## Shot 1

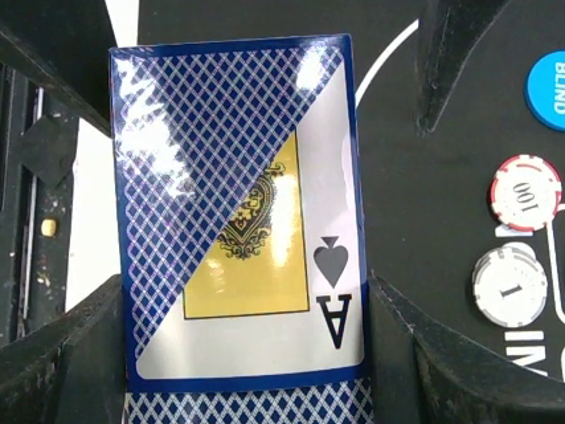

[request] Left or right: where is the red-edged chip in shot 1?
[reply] Right
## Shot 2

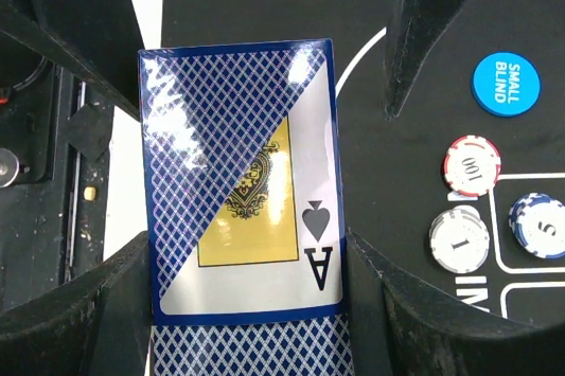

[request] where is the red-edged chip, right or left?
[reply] Right
